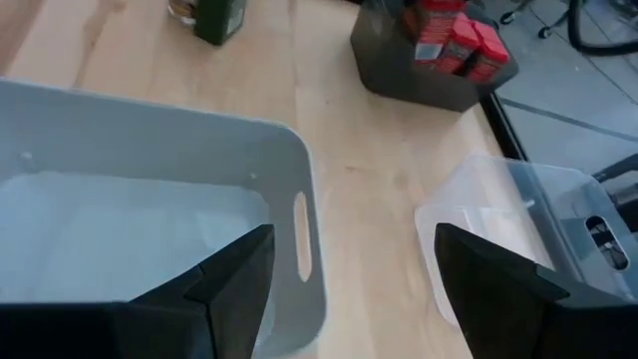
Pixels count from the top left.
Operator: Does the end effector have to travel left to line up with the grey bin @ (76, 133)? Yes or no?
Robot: yes
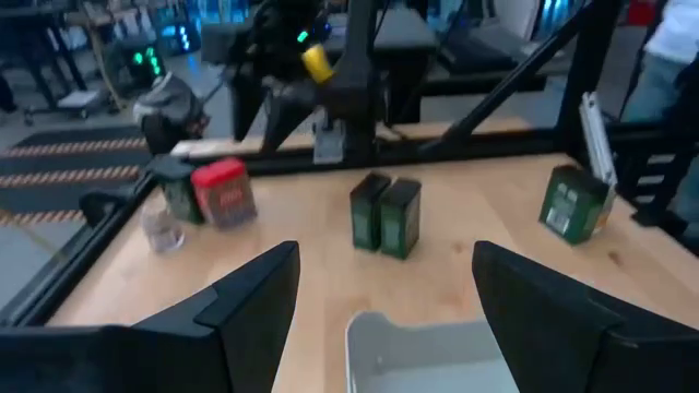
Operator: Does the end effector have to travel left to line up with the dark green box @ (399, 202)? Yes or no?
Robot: no
